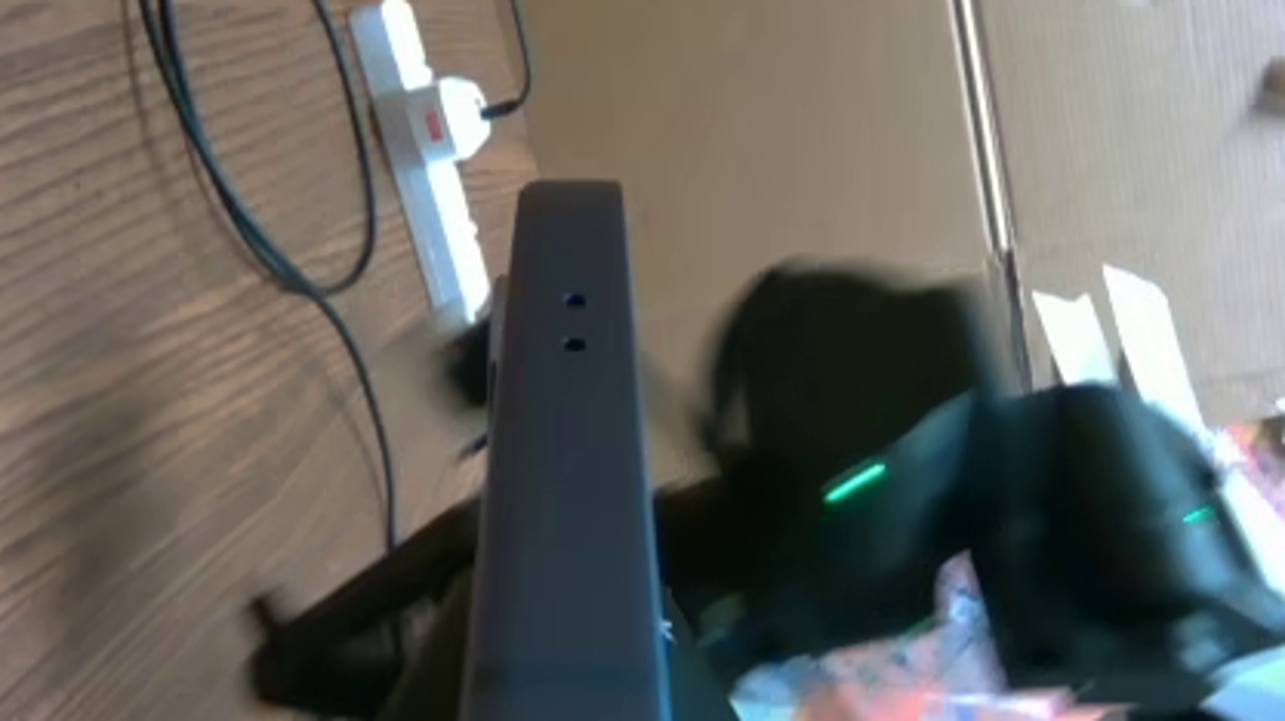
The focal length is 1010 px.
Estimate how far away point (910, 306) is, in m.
0.246
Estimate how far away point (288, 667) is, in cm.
30.3
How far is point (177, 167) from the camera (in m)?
0.405
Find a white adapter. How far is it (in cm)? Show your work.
Position in the image: (426, 109)
Endpoints: (392, 170), (480, 144)
Size in the image = sqrt((480 - 392)^2 + (170 - 144)^2) = 92 px
Physical size: about 6.0 cm
Distance = focal length * physical size / size in the image = 1010 * 6.0 / 92 = 65.9 cm
